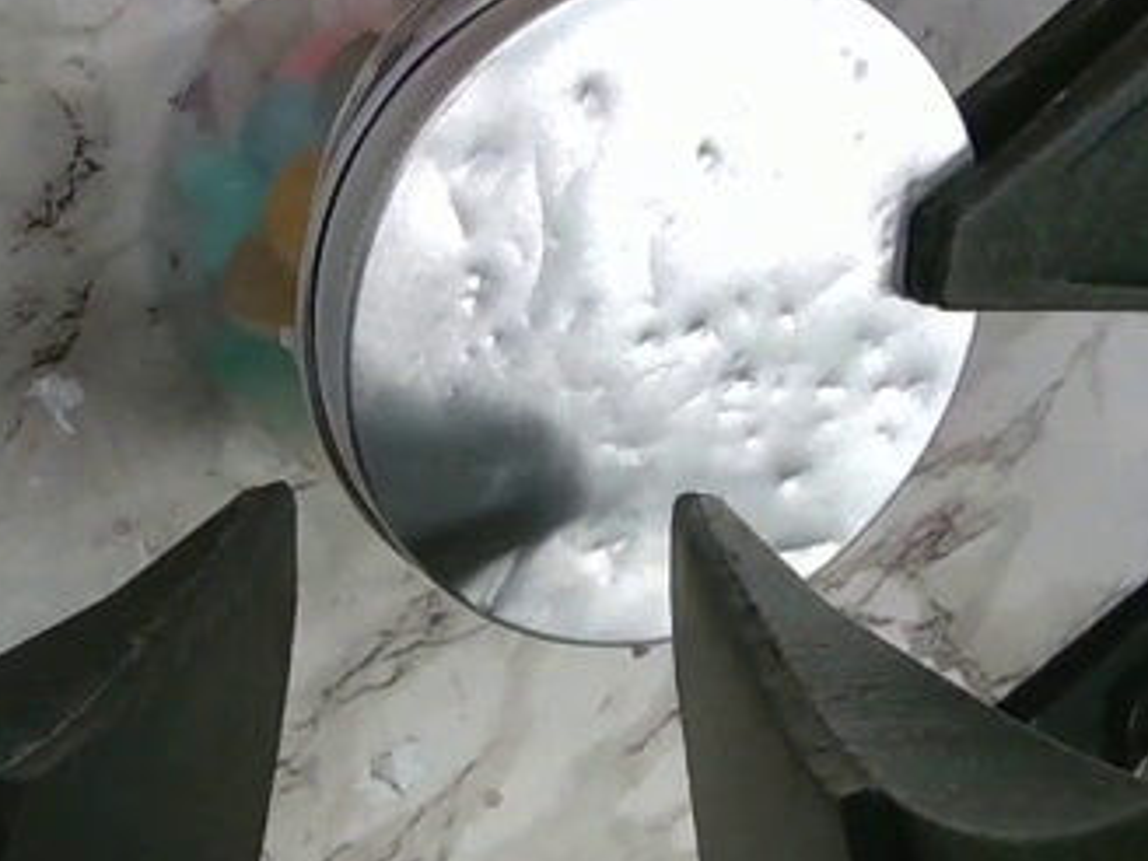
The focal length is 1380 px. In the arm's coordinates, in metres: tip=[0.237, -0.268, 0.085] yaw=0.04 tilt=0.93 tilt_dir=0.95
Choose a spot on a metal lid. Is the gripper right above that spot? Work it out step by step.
Metal lid: pixel (607, 264)
Where the gripper would land: (465, 520)
Gap right in the picture ≈ 0.013 m
Gap up in the picture ≈ 0.028 m
Picture right, in the arm's axes = (cos(yaw), sin(yaw)) = (cos(0.04), sin(0.04)) = (0.999, 0.040)
Picture up, in the arm's axes = (-sin(yaw), cos(yaw)) = (-0.040, 0.999)
Move = gap right * picture right + gap up * picture up = 0.013 * (0.999, 0.040) + 0.028 * (-0.040, 0.999) = (0.012, 0.028) m
New position = tip + move = (0.237, -0.268) + (0.012, 0.028) = (0.249, -0.240) m
Distance to move = sqrt(0.012^2 + 0.028^2) = 0.030 m
Lined up (within 0.02 m)? 0.030 >= 0.02, so no
